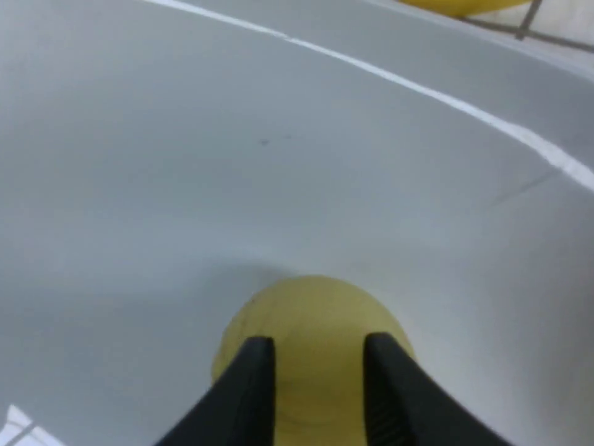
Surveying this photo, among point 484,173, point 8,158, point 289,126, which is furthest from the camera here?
point 8,158

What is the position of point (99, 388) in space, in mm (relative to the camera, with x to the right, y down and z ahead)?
(-63, 53, 178)

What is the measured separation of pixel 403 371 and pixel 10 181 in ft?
0.529

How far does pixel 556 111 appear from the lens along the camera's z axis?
0.500ft

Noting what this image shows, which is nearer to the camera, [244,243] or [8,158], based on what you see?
[244,243]

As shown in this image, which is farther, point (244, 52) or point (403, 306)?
point (244, 52)

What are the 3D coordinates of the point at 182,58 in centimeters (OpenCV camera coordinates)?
(-3.9, -5.6, 19.0)

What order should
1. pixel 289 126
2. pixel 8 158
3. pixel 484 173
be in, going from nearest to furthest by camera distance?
pixel 484 173 < pixel 289 126 < pixel 8 158

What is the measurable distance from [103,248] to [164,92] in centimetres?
5.7

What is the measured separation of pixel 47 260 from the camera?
0.191 m

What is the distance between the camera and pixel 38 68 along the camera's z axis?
0.668 ft

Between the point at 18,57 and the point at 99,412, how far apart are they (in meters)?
0.130

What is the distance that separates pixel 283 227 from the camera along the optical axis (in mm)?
172

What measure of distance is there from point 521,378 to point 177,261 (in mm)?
105

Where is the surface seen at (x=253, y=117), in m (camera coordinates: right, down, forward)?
(-0.014, -0.034, 0.181)

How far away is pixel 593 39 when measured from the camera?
0.163 metres

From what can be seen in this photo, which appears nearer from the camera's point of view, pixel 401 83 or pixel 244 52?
pixel 401 83

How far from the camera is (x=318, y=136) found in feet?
0.569

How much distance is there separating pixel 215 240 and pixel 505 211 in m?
0.086

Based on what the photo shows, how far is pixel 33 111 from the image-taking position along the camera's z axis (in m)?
0.202

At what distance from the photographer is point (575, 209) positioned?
151 mm

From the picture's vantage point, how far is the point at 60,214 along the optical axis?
193 mm
